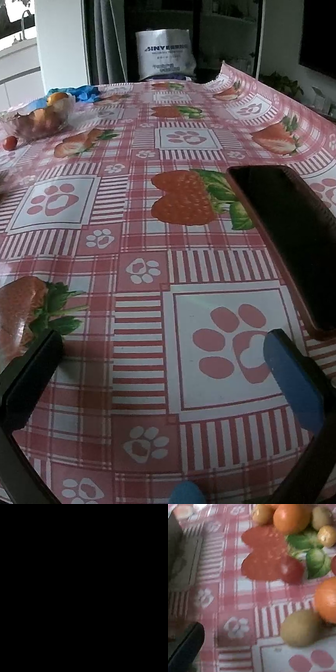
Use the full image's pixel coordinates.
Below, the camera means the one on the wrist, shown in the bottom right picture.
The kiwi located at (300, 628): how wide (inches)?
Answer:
1.1 inches
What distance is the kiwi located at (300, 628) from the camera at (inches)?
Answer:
3.9 inches
